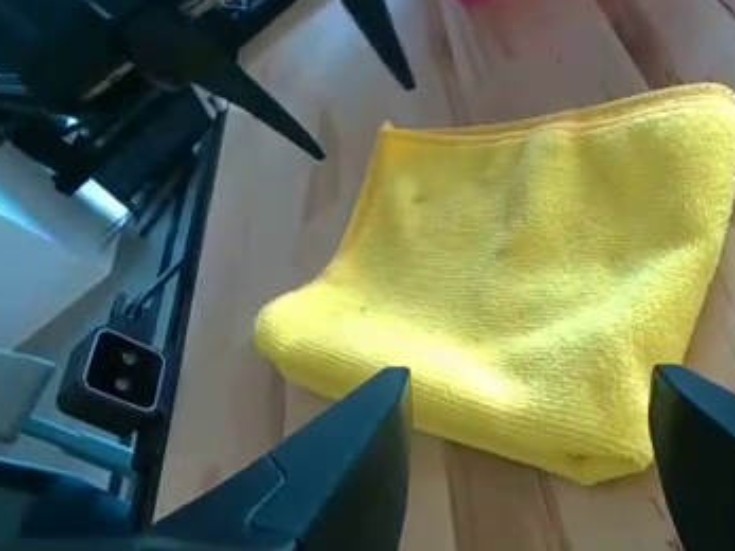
How far does the camera sit from the point at (339, 81)? Use centimetres. Reply in plain English. Maybe 52.3 cm.
How far would I have to move to get from the point at (333, 5) to the point at (500, 516) in a straight line? Use centimetres. Reply in plain English. It comes to 51.8 cm.
What's the distance from my viewpoint to the point at (155, 465)? Use centimetres. Reply in plain English. It's roughly 39.9 cm from the lens.
